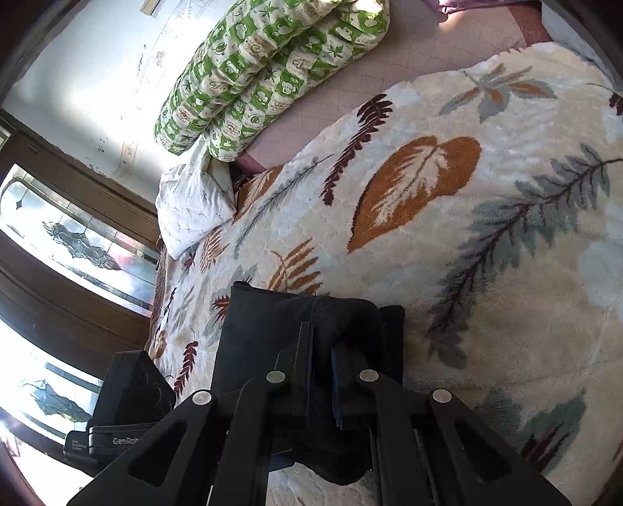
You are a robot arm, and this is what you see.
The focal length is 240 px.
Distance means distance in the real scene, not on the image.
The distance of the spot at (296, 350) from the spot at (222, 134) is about 45.7 cm.
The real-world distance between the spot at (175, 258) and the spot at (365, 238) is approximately 73.7 cm.
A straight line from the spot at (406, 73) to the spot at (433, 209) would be 27.3 cm long.
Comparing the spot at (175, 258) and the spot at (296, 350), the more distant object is the spot at (175, 258).
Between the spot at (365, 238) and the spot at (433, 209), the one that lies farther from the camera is the spot at (365, 238).
